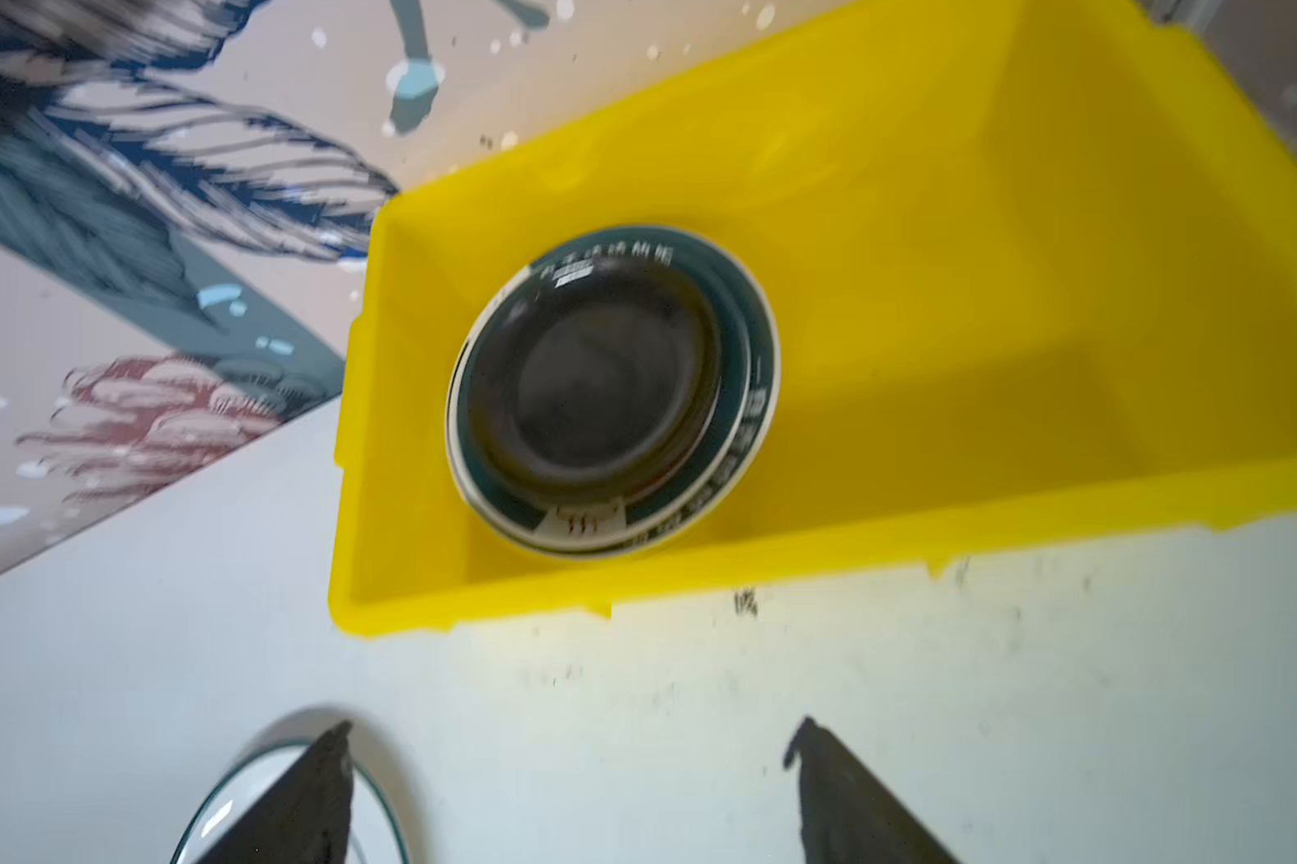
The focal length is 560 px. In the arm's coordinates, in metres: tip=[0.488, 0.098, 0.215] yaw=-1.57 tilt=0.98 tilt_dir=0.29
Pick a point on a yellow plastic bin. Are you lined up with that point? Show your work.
Yellow plastic bin: pixel (1016, 211)
Going straight down, the gripper lands at: (741, 736)
Offset right in the image: about 0.173 m
Offset up in the image: about 0.230 m
Image right, in the arm's axes = (cos(yaw), sin(yaw)) = (cos(-1.57), sin(-1.57)) = (0.001, -1.000)
Image up, in the arm's axes = (-sin(yaw), cos(yaw)) = (1.000, 0.001)
Move = offset right * image right + offset up * image up = 0.173 * (0.001, -1.000) + 0.230 * (1.000, 0.001) = (0.230, -0.173) m
New position = tip + move = (0.488, 0.098) + (0.230, -0.173) = (0.718, -0.075) m
Distance to move = sqrt(0.230^2 + (-0.173)^2) = 0.288 m
Lined up (within 0.02 m)? 0.288 >= 0.02, so no
